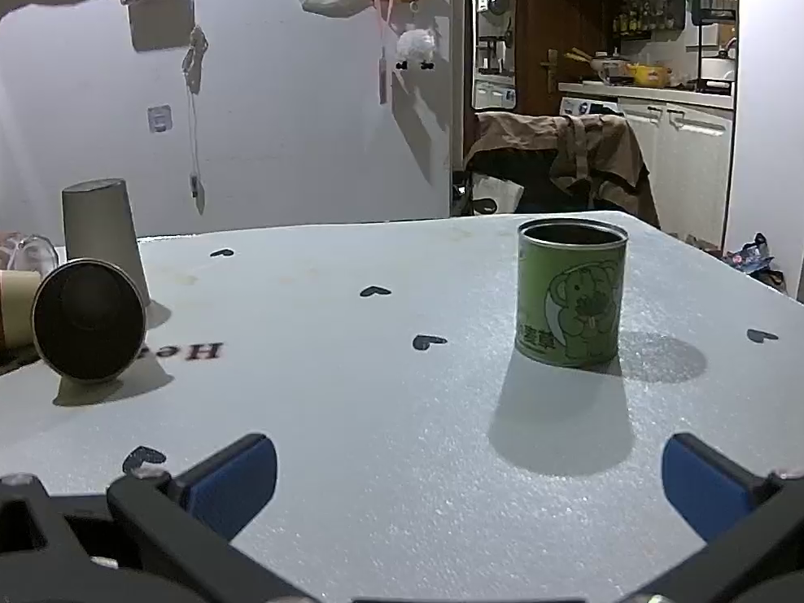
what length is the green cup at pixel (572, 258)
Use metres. Probably 0.107 m.
